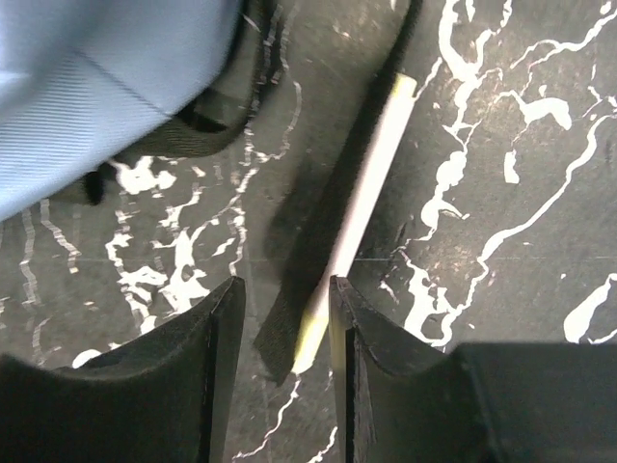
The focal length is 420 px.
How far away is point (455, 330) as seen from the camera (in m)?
0.168

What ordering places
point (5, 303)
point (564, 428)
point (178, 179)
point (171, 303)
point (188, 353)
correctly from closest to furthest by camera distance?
point (564, 428) → point (188, 353) → point (178, 179) → point (171, 303) → point (5, 303)

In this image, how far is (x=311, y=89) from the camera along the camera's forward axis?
14.6cm

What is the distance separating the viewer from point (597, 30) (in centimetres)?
12.5

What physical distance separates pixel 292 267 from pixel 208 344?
3.17 inches

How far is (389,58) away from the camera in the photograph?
13.8cm

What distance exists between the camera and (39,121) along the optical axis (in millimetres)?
116

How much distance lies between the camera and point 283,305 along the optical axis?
0.588 feet

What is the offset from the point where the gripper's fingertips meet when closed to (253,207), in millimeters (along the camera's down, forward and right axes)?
(-29, 17, -13)

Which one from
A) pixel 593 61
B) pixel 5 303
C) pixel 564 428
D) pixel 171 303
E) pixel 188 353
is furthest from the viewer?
pixel 5 303

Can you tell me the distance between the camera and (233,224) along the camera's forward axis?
17.0 centimetres

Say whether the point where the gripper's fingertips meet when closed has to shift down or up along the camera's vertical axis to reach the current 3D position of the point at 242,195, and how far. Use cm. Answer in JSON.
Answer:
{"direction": "up", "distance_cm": 3.3}

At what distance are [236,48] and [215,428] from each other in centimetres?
12.1

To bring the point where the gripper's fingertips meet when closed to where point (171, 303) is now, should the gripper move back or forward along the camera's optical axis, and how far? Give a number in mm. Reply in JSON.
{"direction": "forward", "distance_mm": 41}

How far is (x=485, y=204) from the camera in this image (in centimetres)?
14.9

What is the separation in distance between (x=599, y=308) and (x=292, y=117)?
0.436 feet

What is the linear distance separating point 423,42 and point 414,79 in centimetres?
1.1

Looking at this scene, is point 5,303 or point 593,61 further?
point 5,303

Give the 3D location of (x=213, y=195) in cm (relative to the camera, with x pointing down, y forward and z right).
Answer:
(-1.4, 16.7, -3.8)

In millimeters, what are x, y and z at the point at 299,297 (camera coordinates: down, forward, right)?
(28, 176, -4)

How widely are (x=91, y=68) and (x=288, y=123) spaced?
0.065m

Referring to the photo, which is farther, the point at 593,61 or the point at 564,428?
the point at 593,61

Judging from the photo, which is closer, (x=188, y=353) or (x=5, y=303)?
(x=188, y=353)

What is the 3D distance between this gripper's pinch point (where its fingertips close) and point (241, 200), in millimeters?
40

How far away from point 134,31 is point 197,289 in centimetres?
10.9

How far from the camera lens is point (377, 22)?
13.5 centimetres

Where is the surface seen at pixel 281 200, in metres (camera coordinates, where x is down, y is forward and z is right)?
(-0.012, 0.163, -0.011)
